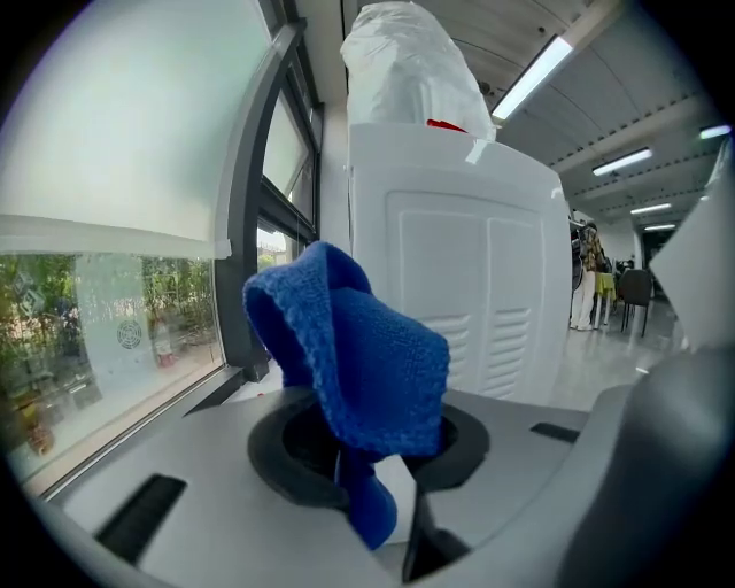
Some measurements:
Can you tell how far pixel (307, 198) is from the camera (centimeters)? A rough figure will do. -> It's 124 centimeters away.
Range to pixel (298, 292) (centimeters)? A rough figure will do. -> That's 6 centimeters.
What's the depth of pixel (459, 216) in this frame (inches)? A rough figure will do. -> About 5 inches.
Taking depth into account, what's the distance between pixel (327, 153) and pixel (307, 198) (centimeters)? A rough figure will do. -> roughly 51 centimeters
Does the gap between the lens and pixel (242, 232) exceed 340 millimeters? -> Yes
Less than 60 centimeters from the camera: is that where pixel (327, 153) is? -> No
